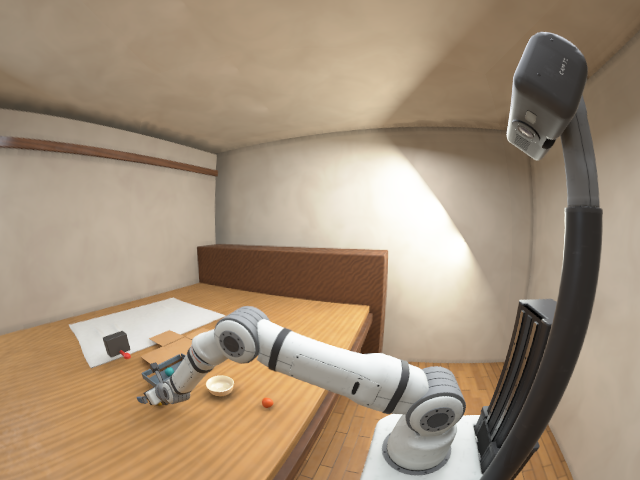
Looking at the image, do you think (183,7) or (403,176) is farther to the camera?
(403,176)

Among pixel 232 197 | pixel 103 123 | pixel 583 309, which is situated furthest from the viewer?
pixel 232 197

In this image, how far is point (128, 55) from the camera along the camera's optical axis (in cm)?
74.5

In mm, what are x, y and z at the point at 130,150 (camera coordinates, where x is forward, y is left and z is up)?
(1563, 1631, 770)

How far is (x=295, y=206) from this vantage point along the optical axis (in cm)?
252.9

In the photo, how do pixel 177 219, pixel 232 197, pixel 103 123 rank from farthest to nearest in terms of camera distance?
pixel 232 197 → pixel 177 219 → pixel 103 123

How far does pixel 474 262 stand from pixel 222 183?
2957 millimetres

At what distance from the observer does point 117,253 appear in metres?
1.527

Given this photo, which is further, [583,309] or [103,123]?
[103,123]

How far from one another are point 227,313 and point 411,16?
2064 mm

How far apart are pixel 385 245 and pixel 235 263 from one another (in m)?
1.433

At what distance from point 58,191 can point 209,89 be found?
1337mm

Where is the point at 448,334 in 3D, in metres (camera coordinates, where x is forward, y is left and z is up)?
(2.061, -1.267, -0.932)

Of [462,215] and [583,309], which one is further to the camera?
[462,215]

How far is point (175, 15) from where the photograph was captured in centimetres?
60.2

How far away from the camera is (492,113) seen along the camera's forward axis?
147.5cm

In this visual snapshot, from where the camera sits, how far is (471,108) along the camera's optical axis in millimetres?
1485

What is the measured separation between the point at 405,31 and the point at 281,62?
70.2 cm

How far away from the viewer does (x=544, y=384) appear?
0.552ft

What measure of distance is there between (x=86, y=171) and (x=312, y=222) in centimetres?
214.9

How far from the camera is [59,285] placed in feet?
3.304

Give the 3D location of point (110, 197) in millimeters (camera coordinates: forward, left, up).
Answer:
(1440, 1686, 342)

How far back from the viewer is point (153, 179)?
6.050 ft
